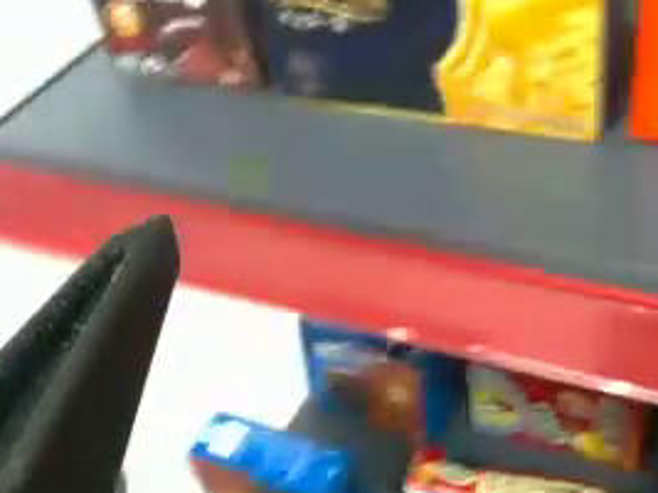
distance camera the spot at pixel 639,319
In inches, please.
Somewhere near 10.5 inches.

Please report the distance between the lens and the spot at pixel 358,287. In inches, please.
I'd estimate 12.8 inches.

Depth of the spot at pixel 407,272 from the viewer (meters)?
Looks like 0.308 meters.

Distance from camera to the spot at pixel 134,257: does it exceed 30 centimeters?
No

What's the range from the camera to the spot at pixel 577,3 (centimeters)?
Roughly 29.3 centimeters.

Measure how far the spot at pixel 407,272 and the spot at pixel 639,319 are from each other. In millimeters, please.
Best guess: 88 millimeters.

